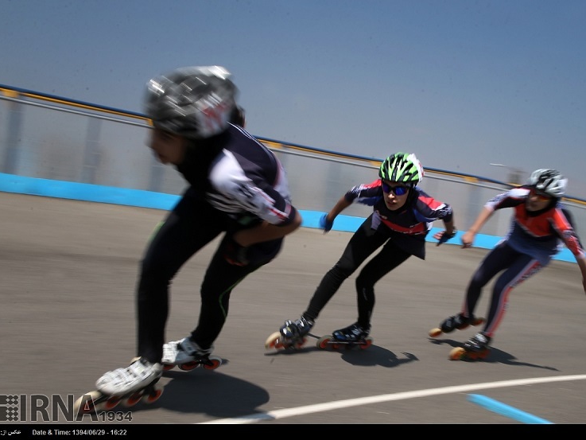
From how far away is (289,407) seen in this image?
12.8 ft

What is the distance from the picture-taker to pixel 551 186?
19.0 feet

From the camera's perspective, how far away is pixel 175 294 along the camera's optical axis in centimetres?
678

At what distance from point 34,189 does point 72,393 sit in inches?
363

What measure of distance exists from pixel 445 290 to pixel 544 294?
2692 mm

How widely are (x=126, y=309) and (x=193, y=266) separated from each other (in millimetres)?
2802

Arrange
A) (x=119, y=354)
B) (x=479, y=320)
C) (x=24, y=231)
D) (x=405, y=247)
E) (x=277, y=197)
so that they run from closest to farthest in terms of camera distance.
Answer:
(x=277, y=197)
(x=119, y=354)
(x=405, y=247)
(x=479, y=320)
(x=24, y=231)

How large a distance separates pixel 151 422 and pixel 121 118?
10307 mm

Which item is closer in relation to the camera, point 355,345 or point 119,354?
point 119,354

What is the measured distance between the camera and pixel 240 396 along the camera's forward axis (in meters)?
3.98

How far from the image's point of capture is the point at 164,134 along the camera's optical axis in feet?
10.1

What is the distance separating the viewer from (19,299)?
5501 mm

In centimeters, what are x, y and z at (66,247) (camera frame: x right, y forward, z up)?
(-320, 828, -38)

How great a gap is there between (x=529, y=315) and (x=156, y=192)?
26.6 feet

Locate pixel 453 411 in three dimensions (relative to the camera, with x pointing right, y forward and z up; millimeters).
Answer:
(1165, 4280, -1391)

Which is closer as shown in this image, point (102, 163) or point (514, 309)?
point (514, 309)

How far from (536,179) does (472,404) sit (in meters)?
2.51

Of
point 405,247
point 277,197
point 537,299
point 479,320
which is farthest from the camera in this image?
point 537,299

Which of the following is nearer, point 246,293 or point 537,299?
point 246,293

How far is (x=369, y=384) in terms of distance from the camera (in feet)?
15.7

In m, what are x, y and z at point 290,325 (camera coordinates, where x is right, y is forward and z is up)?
(-0.02, 5.26, -0.94)

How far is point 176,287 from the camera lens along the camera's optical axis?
7144mm

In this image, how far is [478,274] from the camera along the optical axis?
650 centimetres
